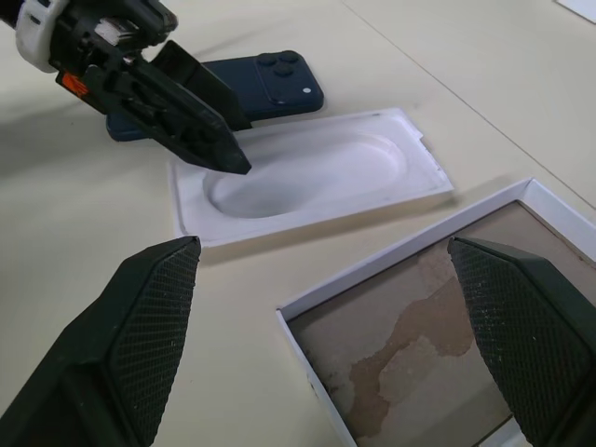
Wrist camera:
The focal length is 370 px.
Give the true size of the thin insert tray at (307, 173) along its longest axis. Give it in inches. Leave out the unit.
6.9
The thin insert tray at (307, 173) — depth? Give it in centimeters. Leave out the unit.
25.2
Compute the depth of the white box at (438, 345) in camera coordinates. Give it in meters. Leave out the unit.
0.180
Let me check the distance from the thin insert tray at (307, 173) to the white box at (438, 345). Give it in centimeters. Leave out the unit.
13.4
